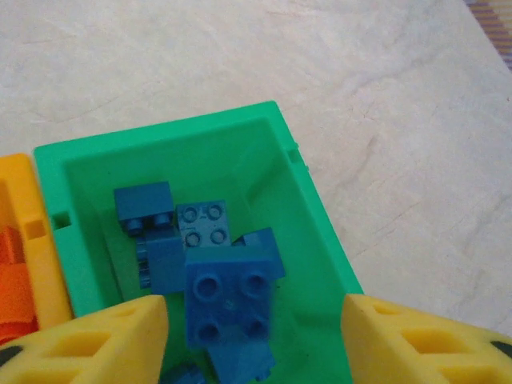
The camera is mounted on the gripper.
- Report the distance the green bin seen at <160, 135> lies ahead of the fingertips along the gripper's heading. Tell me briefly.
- The green bin seen at <160, 135> is 0.079 m ahead.
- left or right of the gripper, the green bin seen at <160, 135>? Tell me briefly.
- The answer is left.
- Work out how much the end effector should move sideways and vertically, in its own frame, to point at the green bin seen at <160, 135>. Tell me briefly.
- The gripper should go 0.044 m left and 0.031 m up.
